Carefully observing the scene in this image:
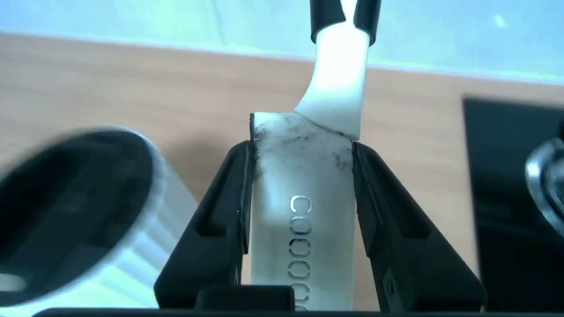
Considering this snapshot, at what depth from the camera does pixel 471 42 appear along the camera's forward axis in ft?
1.676

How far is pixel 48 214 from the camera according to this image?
0.730 feet

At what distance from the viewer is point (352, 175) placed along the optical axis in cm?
12.4

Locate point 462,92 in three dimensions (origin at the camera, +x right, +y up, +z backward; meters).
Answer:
(0.344, 0.124, -0.536)

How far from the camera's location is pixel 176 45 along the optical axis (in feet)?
2.404

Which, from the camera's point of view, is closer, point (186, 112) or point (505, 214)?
point (505, 214)

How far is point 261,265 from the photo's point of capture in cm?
12.1

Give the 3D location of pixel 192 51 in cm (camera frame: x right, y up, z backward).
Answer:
(-22.1, 27.2, -73.3)

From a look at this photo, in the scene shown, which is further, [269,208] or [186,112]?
[186,112]

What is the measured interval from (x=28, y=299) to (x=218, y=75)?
22.21 inches

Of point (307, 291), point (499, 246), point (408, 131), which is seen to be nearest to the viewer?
point (307, 291)

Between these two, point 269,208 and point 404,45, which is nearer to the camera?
point 269,208

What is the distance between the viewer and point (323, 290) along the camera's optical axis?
4.75 inches

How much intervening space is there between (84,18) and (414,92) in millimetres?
841

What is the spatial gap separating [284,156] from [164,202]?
0.430 feet

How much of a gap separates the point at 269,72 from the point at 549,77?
53.2 cm

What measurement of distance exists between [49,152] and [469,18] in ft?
2.036

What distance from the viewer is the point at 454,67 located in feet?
1.819

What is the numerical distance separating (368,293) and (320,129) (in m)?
0.290

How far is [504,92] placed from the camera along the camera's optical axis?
20.42 inches

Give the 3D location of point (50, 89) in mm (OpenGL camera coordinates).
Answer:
(-579, 175, -725)

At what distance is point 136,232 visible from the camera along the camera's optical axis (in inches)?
7.60

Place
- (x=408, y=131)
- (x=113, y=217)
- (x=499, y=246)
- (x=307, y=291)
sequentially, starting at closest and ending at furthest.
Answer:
1. (x=307, y=291)
2. (x=113, y=217)
3. (x=499, y=246)
4. (x=408, y=131)
